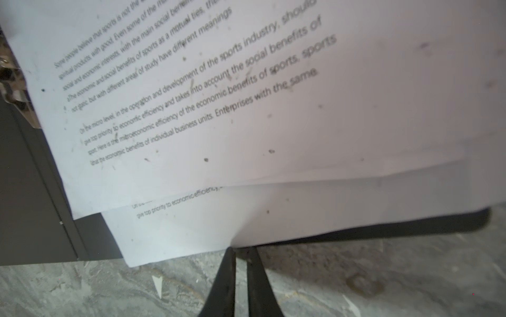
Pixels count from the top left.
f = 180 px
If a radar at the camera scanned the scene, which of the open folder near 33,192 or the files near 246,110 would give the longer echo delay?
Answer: the open folder
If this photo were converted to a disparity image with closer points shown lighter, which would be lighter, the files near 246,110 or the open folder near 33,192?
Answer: the files
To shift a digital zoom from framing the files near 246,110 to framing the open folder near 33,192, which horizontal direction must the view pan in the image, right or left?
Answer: left
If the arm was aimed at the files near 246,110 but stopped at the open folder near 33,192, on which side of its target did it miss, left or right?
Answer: left
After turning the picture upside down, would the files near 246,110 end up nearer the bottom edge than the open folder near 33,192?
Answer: yes
